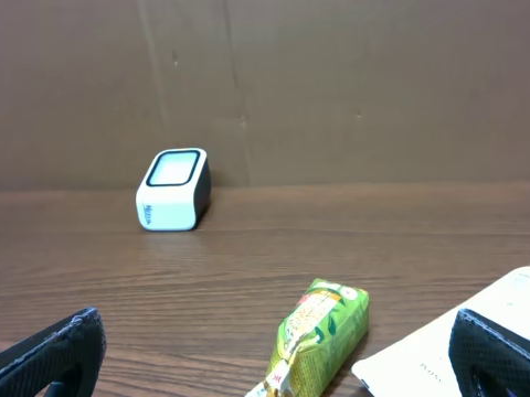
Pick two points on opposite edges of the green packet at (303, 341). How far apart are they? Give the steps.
Actual size ≈ 5.8 cm
Opposite edges: (279, 324), (340, 368)
Size in pixels = sqrt((340 - 279)^2 + (368 - 324)^2) = 75 px
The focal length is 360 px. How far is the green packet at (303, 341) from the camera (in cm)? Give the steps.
Depth = focal length * actual size / size in pixels = 360 * 5.8 / 75 = 27.8 cm
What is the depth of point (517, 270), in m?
0.316
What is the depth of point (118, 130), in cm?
65.3
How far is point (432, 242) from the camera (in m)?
0.441
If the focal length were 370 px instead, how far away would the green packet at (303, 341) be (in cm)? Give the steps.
Depth = focal length * actual size / size in pixels = 370 * 5.8 / 75 = 28.6 cm
